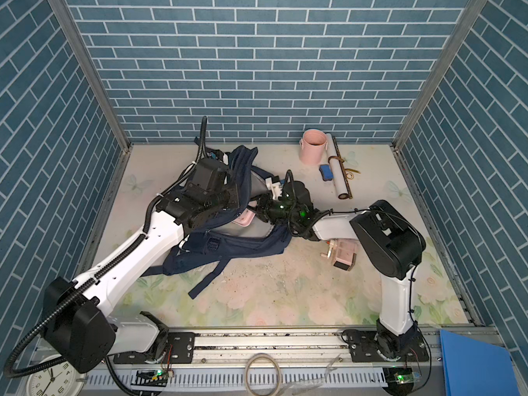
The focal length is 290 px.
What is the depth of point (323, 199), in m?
1.064
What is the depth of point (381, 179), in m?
1.126
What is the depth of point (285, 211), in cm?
83.8
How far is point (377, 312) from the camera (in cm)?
81.8
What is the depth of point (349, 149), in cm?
123.4
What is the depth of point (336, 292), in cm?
85.1
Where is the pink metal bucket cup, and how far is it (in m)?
(313, 145), 1.084 m
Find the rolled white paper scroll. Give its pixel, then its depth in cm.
(341, 181), 107.8 cm
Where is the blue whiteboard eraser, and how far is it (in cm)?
(327, 174), 112.2 cm
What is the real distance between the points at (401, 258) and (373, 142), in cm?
85.6
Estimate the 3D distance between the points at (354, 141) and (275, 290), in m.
0.763
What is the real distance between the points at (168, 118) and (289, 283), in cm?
77.8
